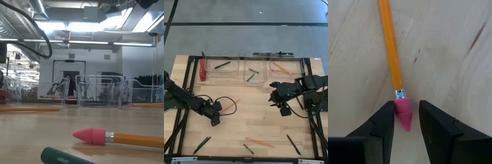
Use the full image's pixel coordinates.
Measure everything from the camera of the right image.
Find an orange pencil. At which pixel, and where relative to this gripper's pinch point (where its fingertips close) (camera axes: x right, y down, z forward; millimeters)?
(392,50), offset (-10, -43, -4)

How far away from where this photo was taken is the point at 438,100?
0.385ft

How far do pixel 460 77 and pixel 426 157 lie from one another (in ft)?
0.22

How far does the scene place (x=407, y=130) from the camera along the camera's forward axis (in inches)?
4.28

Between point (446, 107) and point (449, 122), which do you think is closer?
point (449, 122)

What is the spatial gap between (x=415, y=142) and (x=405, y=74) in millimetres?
53

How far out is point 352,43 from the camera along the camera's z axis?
10.3cm

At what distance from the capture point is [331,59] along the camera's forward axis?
0.10 meters

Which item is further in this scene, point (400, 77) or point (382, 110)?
point (400, 77)

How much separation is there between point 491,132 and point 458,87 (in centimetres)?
4.7

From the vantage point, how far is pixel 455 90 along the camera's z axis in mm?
120

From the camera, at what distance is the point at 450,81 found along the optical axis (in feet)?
0.39

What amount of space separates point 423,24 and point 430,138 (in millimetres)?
81

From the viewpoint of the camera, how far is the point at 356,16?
104 mm

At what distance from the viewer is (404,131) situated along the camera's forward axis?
0.11 meters

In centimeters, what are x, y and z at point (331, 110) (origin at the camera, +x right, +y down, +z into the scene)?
(-5.7, 2.1, 10.0)

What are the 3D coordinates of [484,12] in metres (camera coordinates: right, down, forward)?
(0.059, -0.056, 0.126)
